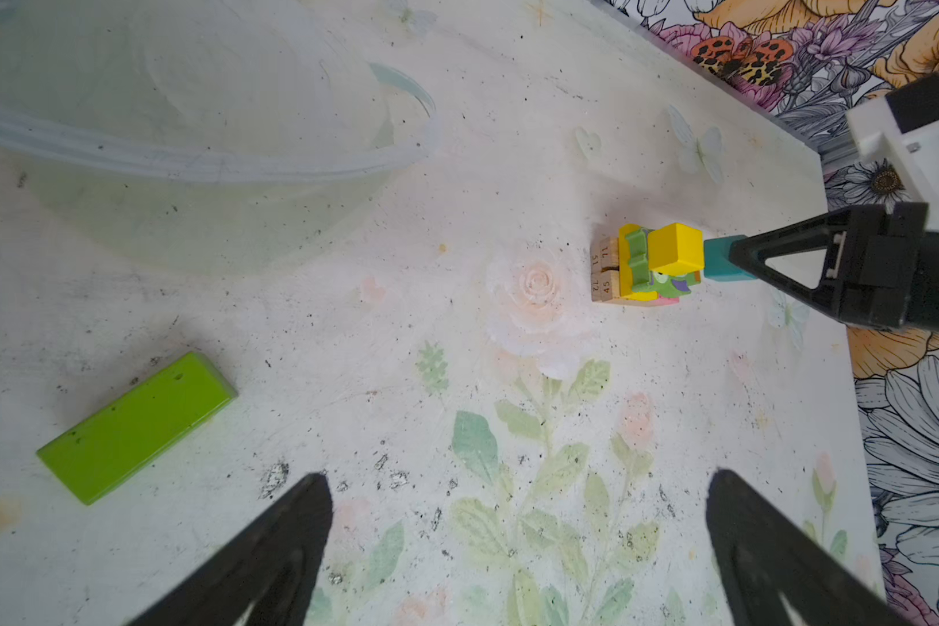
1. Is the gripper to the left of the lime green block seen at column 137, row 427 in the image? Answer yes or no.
no
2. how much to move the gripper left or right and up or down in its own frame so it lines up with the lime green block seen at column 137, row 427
left by 17.3 centimeters; down by 4.9 centimeters
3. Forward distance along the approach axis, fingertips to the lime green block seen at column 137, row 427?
approximately 6.9 centimeters
